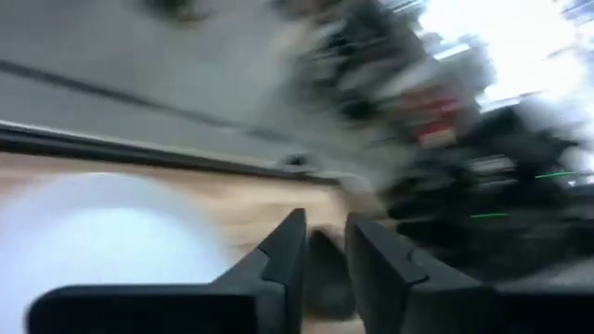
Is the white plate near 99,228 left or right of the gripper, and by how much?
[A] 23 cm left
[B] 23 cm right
A
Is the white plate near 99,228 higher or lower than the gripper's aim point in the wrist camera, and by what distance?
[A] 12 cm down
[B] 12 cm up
A
